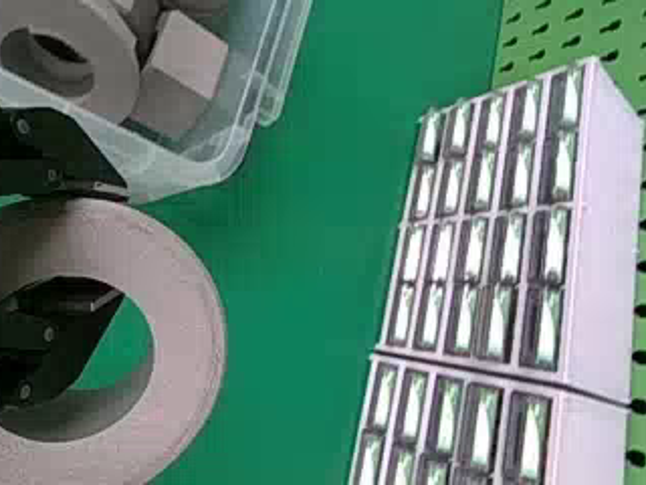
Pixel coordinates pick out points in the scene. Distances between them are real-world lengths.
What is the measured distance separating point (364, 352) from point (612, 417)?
25.6cm

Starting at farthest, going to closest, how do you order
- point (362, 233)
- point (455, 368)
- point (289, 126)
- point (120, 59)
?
point (362, 233), point (289, 126), point (455, 368), point (120, 59)

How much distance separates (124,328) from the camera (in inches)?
14.32

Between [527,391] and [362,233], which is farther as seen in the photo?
[362,233]

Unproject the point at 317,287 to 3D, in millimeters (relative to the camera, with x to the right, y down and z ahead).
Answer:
(-6, 52, 497)

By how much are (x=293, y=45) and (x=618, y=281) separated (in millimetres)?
405

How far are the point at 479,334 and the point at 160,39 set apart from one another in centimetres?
38.7

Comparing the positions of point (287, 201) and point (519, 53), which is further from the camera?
point (519, 53)

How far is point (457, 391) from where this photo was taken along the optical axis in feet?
1.420

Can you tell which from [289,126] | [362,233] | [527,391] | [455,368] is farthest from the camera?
[362,233]

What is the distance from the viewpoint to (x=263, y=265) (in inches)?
17.88

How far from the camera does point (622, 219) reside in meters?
0.482

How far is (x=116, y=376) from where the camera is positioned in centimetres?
35.5

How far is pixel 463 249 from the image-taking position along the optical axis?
497mm

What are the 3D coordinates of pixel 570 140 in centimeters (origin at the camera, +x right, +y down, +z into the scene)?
(24.3, -10.1, 44.0)

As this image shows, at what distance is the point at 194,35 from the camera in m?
0.323

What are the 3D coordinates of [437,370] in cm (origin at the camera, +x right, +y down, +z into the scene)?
(11.9, 13.5, 46.3)

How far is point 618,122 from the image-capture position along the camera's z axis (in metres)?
0.494

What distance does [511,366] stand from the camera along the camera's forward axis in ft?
1.339

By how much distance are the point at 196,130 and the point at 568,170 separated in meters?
0.349

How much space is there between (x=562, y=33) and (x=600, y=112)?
292 mm

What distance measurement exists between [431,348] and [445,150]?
0.247 meters

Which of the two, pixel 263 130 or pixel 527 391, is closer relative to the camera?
pixel 527 391
